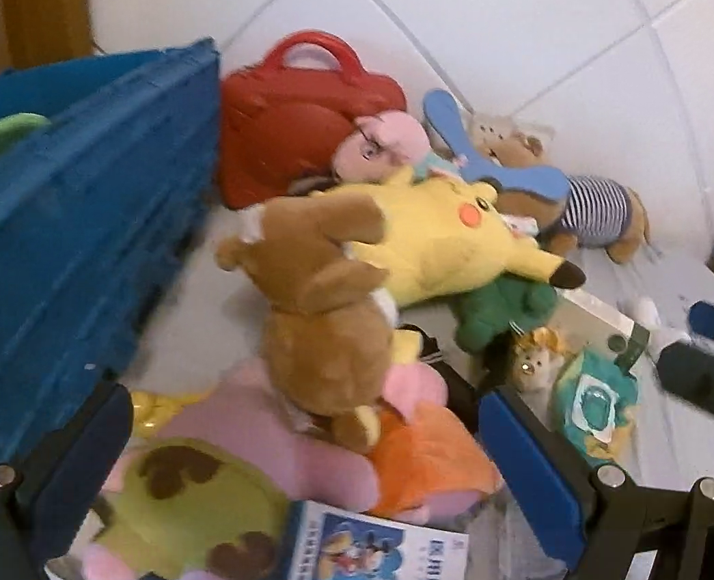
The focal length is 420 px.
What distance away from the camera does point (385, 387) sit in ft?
1.134

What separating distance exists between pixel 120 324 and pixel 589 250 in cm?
76.5

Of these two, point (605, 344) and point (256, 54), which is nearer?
point (605, 344)

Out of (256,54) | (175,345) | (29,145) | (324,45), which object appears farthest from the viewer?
(256,54)

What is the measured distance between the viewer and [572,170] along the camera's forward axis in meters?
0.736

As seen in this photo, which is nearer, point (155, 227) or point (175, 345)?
point (155, 227)

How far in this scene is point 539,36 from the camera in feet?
1.894

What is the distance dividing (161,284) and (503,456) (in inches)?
16.11

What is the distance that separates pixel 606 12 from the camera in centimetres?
52.4

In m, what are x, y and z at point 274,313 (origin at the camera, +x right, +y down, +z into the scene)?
(-0.062, 0.018, 0.312)

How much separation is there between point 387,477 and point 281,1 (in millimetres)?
684

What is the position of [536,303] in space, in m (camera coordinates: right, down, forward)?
(0.205, 0.017, 0.449)

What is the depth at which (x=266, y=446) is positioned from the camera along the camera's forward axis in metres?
0.282

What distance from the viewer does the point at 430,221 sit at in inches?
16.34

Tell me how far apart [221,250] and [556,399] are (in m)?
0.409

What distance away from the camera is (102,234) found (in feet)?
0.924

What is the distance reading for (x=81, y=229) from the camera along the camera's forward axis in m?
0.253

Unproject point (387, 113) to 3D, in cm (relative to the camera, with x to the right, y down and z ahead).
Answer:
(4.3, -21.9, 49.4)

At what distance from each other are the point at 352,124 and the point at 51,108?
1.674 ft

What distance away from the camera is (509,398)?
0.331 ft

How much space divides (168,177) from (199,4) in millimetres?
411

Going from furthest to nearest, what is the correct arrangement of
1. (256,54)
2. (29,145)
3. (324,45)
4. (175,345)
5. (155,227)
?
1. (256,54)
2. (324,45)
3. (175,345)
4. (155,227)
5. (29,145)

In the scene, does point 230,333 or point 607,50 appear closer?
point 230,333
